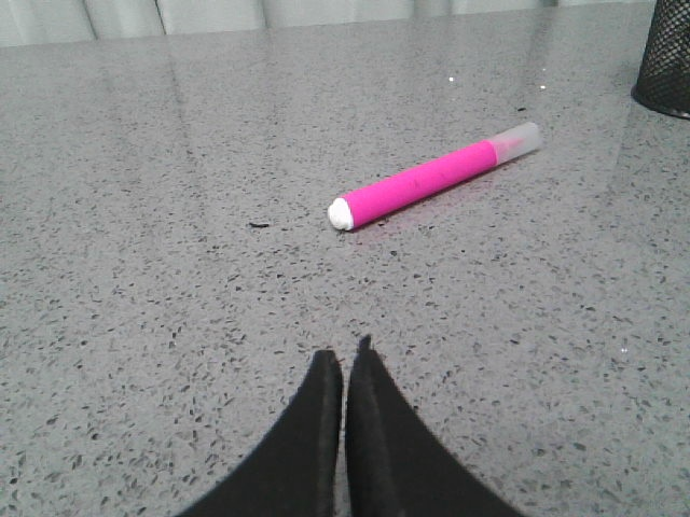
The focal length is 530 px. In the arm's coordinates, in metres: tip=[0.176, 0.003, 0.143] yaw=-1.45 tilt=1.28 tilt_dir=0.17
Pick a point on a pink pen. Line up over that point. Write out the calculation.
Pink pen: at (362, 205)
Going straight down, the gripper lands at: (361, 487)
Gap right in the picture ≈ 0.004 m
Gap up in the picture ≈ 0.121 m
Picture right, in the arm's axes = (cos(yaw), sin(yaw)) = (cos(-1.45), sin(-1.45)) = (0.121, -0.993)
Picture up, in the arm's axes = (-sin(yaw), cos(yaw)) = (0.993, 0.121)
Move = gap right × picture right + gap up × picture up = 0.004 × (0.121, -0.993) + 0.121 × (0.993, 0.121) = (0.121, 0.011) m
Goal = tip + move = (0.176, 0.003) + (0.121, 0.011) = (0.297, 0.014) m
Length of the move = √(0.121² + 0.011²) = 0.121 m
Lined up before moving (within 0.02 m)? 0.121 ≥ 0.02, so no
